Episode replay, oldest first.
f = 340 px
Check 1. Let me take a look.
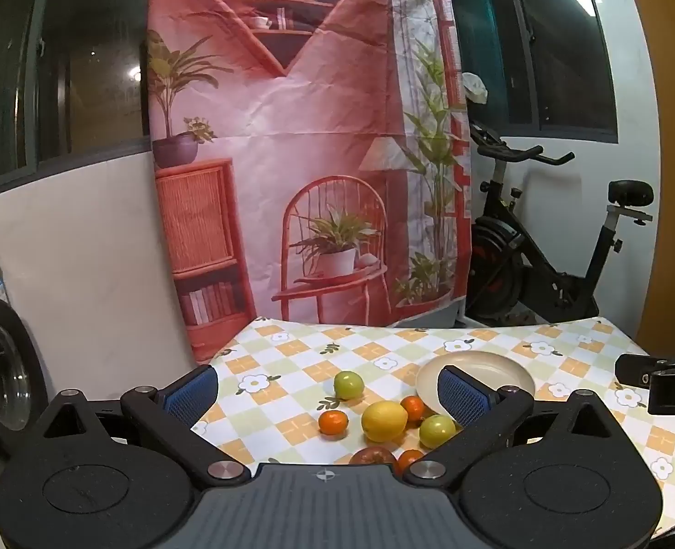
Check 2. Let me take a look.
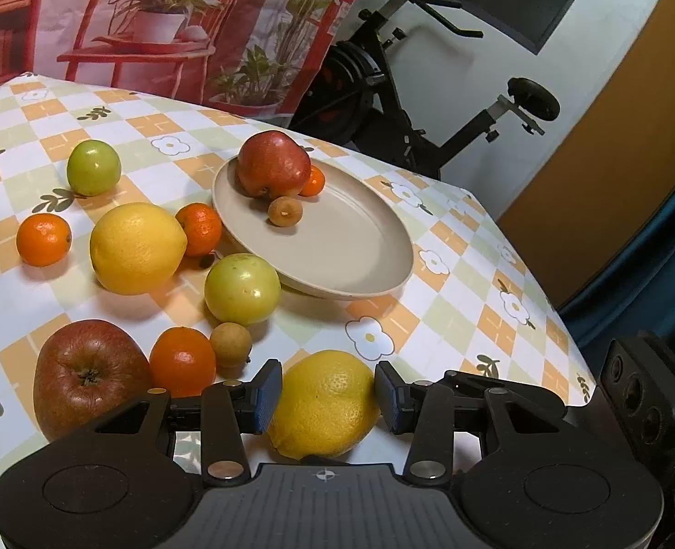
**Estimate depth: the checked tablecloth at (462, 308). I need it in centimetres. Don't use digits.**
thirty-five centimetres

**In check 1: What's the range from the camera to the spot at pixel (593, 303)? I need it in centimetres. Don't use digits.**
one hundred fourteen centimetres

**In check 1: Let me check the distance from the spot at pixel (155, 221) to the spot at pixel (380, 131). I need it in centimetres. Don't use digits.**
eighty-four centimetres

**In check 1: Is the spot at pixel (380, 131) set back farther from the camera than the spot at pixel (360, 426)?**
yes

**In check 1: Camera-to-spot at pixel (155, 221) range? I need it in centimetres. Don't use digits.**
one hundred six centimetres

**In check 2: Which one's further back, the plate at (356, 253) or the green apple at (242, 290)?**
the plate

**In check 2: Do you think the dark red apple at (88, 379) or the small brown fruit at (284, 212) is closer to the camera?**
the dark red apple

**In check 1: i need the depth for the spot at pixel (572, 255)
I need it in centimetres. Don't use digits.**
one hundred thirty-eight centimetres

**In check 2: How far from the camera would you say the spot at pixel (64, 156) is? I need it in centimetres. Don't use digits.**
twenty-four centimetres

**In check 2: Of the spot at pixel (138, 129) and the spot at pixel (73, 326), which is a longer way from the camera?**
the spot at pixel (138, 129)

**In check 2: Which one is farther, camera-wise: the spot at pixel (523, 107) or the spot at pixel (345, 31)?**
the spot at pixel (345, 31)

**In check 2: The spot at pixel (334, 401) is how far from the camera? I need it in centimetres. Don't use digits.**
fourteen centimetres

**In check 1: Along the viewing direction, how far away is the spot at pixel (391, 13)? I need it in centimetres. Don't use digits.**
one hundred two centimetres

